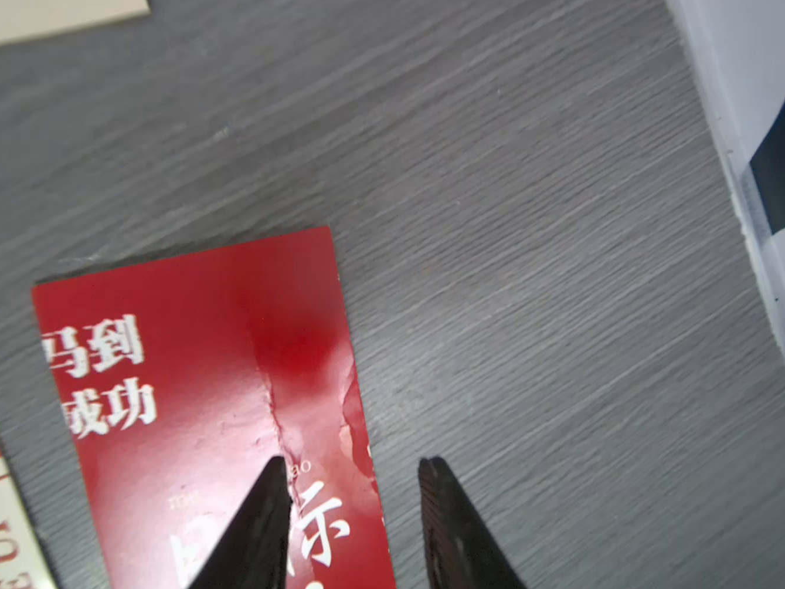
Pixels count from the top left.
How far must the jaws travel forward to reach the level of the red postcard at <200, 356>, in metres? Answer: 0.043 metres
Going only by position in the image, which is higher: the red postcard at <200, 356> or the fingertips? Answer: the red postcard at <200, 356>
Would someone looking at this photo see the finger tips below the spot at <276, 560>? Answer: no
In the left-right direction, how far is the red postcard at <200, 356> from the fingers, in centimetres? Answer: left by 5.8 centimetres
